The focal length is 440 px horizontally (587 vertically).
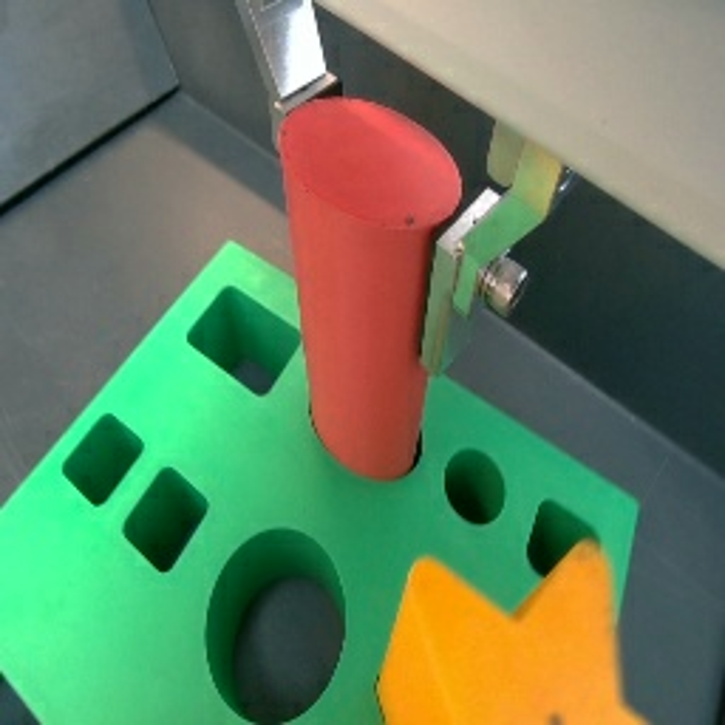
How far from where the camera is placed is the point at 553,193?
0.09m

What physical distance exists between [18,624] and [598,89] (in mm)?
217

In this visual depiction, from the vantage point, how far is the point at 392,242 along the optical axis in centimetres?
10.8

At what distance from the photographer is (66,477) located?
0.19m

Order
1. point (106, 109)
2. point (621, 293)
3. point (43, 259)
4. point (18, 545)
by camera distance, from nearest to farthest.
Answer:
point (18, 545)
point (621, 293)
point (43, 259)
point (106, 109)

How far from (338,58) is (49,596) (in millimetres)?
273

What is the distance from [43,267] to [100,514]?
20.1 centimetres

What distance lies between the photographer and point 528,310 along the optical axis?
283mm

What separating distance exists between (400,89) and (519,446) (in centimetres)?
17.8

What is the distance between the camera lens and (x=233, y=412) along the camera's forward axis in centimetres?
20.7

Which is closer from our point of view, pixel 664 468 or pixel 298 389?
pixel 298 389

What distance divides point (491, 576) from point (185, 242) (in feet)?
0.88

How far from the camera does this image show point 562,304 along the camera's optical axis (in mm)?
269

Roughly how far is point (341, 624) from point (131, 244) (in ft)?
0.82

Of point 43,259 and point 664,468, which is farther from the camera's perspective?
point 43,259

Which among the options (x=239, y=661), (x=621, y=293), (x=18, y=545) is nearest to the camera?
(x=18, y=545)

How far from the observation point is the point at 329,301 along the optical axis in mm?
129

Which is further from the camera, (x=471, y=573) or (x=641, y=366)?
(x=641, y=366)

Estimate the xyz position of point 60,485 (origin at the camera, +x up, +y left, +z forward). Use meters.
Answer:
(-0.040, 0.127, 0.189)

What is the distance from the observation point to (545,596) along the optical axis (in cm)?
7.3

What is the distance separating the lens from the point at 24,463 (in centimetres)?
24.8

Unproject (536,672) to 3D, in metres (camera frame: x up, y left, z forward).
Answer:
(-0.036, -0.028, 0.067)

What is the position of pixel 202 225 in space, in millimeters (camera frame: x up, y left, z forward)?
(78, 115, 334)
